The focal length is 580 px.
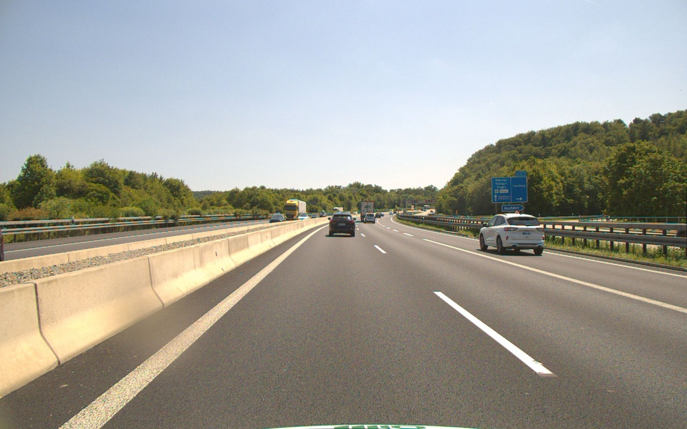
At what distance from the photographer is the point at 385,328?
7841 mm

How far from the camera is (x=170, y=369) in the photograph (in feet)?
18.6

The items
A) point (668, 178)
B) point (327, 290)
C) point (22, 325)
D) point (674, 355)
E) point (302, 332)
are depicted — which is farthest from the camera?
point (668, 178)

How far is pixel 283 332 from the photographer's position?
7563 millimetres

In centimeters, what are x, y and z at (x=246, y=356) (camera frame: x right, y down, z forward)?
(-111, 150, 622)

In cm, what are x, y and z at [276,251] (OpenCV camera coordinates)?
(-292, 157, 2327)

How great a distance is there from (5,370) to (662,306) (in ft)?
32.4

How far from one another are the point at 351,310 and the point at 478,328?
227 centimetres

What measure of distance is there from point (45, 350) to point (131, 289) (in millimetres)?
2641

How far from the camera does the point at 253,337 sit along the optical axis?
7330mm

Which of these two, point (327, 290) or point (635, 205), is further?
point (635, 205)

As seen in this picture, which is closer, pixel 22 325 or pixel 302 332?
pixel 22 325

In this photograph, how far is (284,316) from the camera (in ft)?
28.5

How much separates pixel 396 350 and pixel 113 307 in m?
3.71

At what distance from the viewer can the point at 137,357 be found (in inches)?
242

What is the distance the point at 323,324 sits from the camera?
8214 millimetres

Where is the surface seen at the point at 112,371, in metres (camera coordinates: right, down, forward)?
(-2.28, 1.47, 5.56)

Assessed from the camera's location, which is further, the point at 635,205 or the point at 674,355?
the point at 635,205

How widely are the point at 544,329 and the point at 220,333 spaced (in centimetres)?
435

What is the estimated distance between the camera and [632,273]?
649 inches

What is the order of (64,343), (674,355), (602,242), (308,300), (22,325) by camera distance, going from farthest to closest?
(602,242) > (308,300) > (674,355) > (64,343) > (22,325)

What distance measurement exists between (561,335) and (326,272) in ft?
27.8

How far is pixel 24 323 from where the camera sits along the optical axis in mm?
5380
